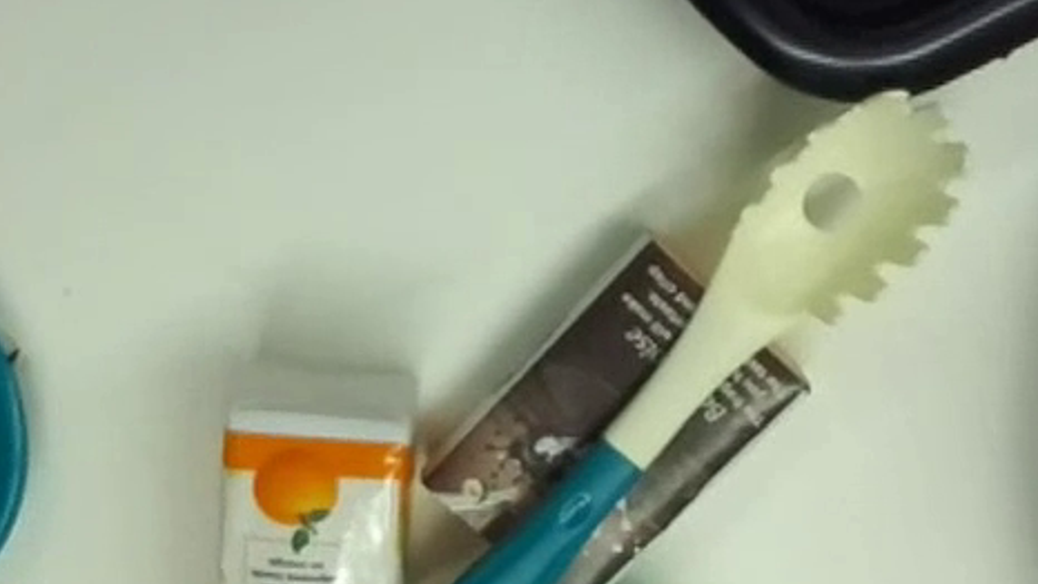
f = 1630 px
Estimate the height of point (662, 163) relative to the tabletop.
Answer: 0 cm
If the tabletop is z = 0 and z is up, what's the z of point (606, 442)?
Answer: 3 cm
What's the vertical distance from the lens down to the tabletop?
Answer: 37 cm
